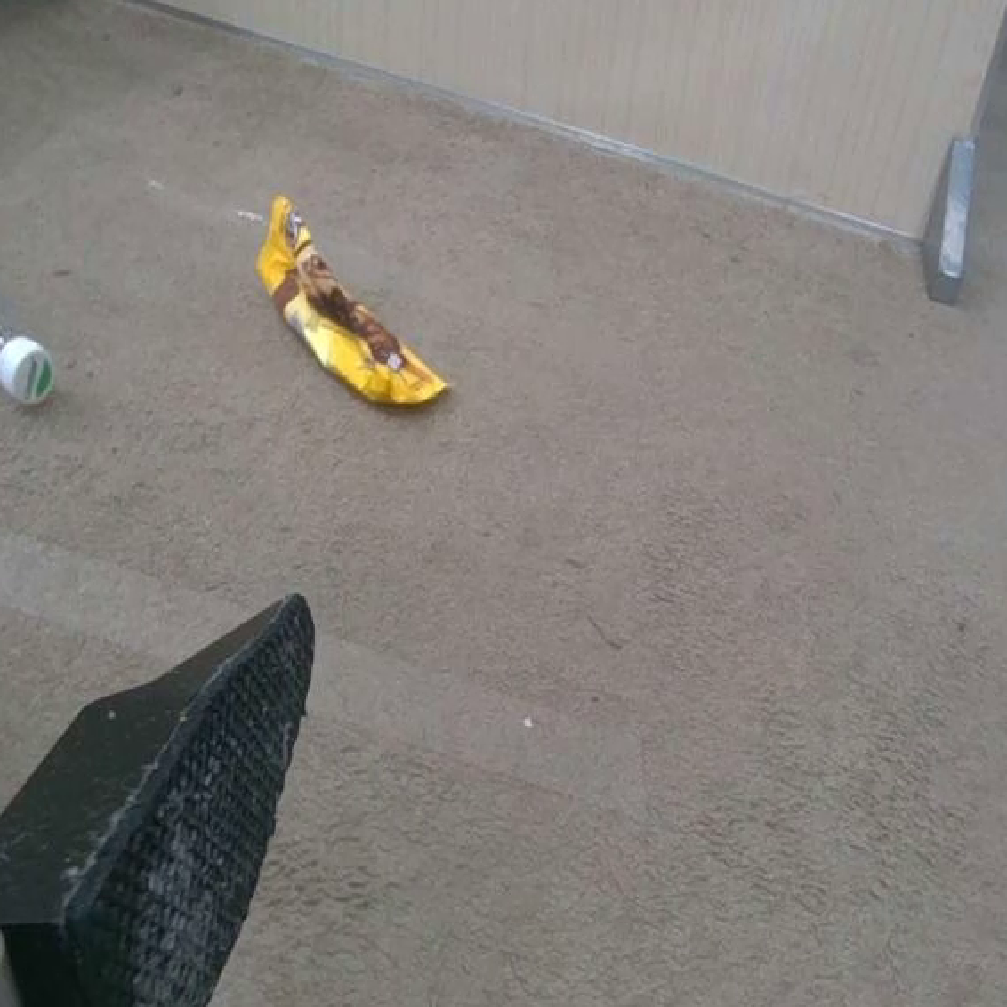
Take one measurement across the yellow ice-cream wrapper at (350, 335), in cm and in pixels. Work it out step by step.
Physical size ≈ 18.5 cm
Edge pixels: (266, 236), (409, 404)
Size in the image = √((409 − 266)² + (404 − 236)²) = 221 px
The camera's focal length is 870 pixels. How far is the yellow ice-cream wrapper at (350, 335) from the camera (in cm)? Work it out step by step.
Distance = focal length × physical size ÷ size in the image = 870 × 18.5 ÷ 221 = 72.8 cm
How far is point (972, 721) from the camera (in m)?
0.591
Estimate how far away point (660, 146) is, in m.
1.167
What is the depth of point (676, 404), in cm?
78.4
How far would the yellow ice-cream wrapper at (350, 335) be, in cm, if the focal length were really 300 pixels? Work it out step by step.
Distance = focal length × physical size ÷ size in the image = 300 × 18.5 ÷ 221 = 25.1 cm
